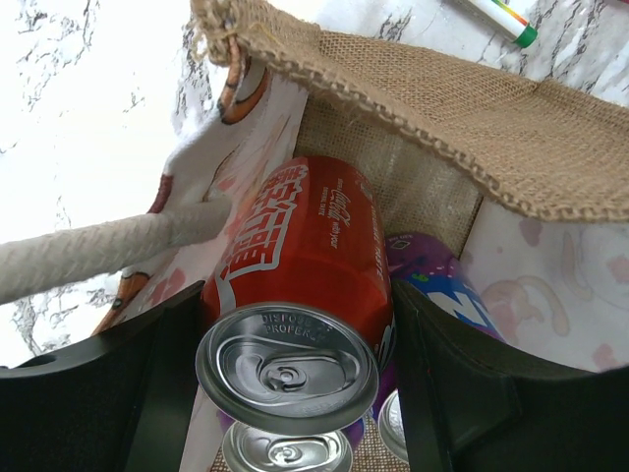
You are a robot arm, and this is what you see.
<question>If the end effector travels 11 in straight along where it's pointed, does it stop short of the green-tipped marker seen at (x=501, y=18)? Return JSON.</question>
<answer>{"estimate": false}</answer>
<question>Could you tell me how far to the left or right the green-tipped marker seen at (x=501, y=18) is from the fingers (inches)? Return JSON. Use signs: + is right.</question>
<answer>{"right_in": 3.8}</answer>
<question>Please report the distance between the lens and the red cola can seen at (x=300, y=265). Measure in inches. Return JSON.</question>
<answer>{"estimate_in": 4.2}</answer>
